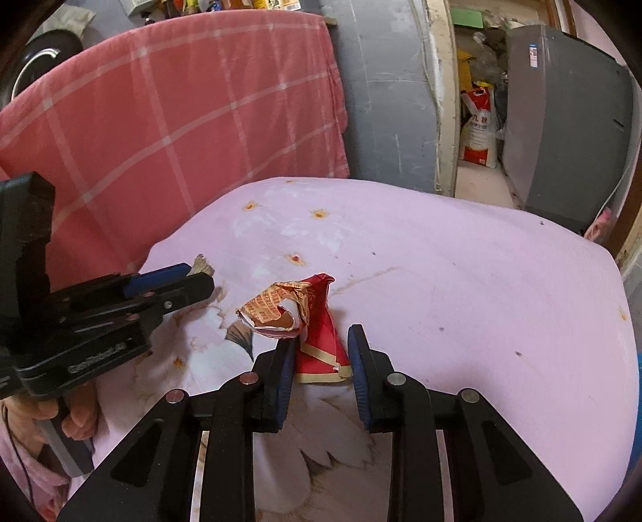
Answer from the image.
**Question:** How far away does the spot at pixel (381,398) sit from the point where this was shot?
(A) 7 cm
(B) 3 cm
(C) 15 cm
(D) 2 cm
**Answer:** A

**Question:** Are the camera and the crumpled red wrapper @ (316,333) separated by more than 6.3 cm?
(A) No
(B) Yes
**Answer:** B

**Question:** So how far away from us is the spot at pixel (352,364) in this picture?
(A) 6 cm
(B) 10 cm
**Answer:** B

